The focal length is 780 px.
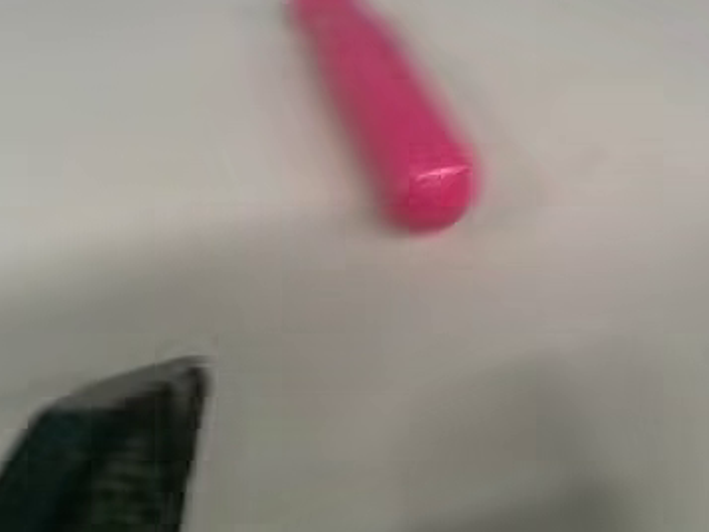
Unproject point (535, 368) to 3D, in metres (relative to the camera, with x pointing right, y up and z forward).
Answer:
(0.033, -0.019, 0.140)

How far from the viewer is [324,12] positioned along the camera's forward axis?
188mm

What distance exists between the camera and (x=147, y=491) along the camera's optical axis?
0.079 metres

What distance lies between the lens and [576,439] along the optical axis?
0.130 meters

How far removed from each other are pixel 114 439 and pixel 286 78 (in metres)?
0.130

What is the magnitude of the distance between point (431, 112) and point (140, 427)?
0.342 ft

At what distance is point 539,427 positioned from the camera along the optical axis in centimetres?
13.2

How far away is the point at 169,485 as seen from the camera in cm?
8.6

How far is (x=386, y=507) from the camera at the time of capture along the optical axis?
122 millimetres

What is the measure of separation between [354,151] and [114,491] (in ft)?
0.379

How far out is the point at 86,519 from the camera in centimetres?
6.5

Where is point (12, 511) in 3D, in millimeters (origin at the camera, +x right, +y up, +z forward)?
(-27, -20, 63)

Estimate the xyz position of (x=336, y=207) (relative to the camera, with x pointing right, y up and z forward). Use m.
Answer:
(-0.003, 0.012, 0.164)

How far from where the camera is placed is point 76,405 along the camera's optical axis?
0.077m

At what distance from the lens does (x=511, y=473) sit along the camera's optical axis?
5.00 inches
